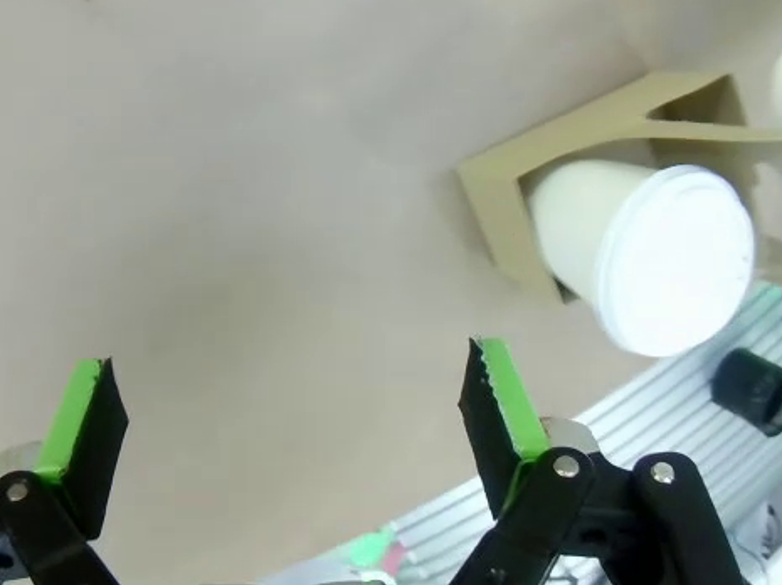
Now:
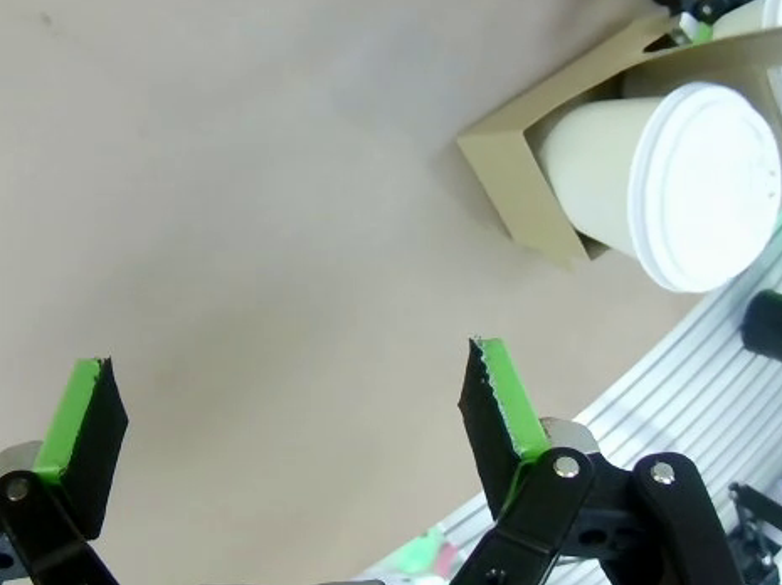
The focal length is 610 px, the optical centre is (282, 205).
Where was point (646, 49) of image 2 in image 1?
[648, 116]
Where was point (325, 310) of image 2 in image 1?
[310, 308]
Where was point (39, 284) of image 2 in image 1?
[44, 247]
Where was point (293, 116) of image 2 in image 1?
[306, 123]
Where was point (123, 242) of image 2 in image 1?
[129, 219]
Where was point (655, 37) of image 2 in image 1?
[659, 103]
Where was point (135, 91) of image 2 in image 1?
[160, 78]
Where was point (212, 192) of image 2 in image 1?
[220, 184]
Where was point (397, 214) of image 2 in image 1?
[391, 229]
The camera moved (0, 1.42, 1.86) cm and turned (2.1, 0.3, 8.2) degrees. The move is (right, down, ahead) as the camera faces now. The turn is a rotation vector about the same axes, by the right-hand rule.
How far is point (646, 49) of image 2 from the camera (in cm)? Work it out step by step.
Match in image 1: (648, 116)
Lens distortion: too large to triangulate
Depth by eye ≈ 29.3 cm
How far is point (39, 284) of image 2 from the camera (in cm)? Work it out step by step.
Match in image 1: (44, 247)
Lens distortion: too large to triangulate
Depth by eye ≈ 35.7 cm
